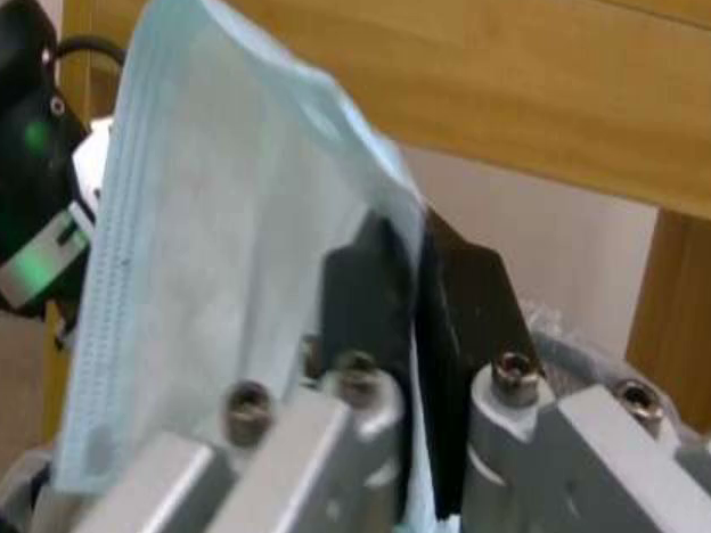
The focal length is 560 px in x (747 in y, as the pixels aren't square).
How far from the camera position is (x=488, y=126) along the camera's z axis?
31.1 centimetres

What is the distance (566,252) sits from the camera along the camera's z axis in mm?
911

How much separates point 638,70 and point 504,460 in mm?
277

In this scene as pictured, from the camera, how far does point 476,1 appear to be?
0.298 m

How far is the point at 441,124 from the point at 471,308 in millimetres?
213

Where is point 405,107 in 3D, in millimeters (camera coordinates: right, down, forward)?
(28, -67, 308)

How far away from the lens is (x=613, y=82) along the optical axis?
30.8 centimetres

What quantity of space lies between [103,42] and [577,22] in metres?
0.257

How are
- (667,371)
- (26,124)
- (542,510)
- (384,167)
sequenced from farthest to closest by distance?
1. (667,371)
2. (26,124)
3. (384,167)
4. (542,510)

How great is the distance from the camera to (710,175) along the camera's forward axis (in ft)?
1.045

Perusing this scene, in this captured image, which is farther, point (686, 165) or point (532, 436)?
point (686, 165)

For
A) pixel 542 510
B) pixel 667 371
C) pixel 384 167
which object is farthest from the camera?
pixel 667 371

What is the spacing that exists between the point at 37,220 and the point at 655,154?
1.022ft

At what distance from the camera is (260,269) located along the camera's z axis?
5.96 inches

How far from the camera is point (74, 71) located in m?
0.295

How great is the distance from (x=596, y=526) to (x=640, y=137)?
286 mm

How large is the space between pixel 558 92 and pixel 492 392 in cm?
25.0

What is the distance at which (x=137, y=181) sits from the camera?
0.470 ft

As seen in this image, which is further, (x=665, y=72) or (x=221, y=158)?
(x=665, y=72)

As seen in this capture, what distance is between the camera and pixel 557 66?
0.306 m

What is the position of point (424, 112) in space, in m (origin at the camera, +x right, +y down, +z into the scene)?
(0.039, -0.065, 0.309)

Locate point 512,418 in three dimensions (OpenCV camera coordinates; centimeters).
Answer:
(2.5, 1.8, 9.0)

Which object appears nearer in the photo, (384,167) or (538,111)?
(384,167)
